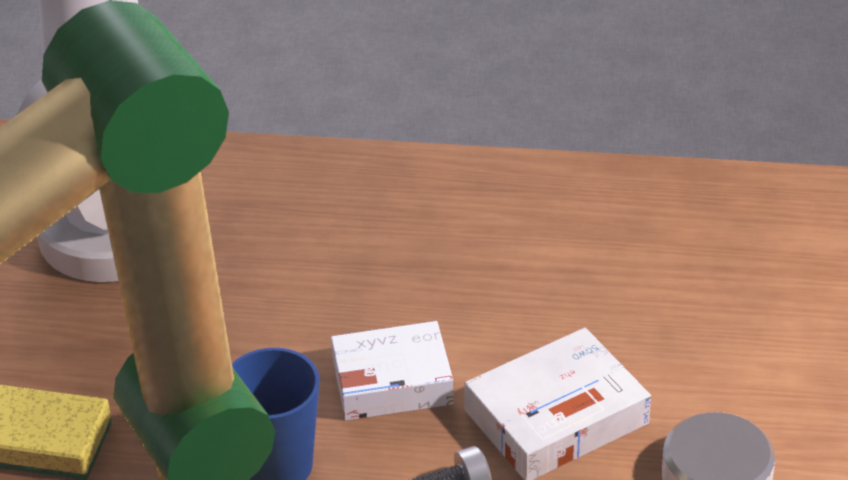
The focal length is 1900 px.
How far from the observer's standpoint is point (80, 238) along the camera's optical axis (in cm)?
165.8

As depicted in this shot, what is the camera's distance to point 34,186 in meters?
1.064

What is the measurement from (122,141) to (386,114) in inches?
79.15

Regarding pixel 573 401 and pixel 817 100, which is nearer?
pixel 573 401

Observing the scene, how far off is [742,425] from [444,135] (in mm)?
1608

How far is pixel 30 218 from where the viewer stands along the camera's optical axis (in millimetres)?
1067

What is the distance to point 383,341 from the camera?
1.562 metres

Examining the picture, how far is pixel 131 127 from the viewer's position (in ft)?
3.535

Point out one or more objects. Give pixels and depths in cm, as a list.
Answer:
- cup [281, 393]: 148.9 cm

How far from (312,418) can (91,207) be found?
0.987 feet

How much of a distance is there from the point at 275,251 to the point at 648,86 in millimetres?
1536

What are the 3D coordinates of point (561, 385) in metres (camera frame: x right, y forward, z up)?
(0.110, 1.514, -0.116)

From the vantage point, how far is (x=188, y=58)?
1107 mm

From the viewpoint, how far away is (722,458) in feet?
4.757

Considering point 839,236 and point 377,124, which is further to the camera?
point 377,124

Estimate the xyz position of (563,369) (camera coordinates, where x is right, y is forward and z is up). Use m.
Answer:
(0.112, 1.527, -0.104)

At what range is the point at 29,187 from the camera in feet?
3.486

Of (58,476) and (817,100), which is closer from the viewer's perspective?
(58,476)
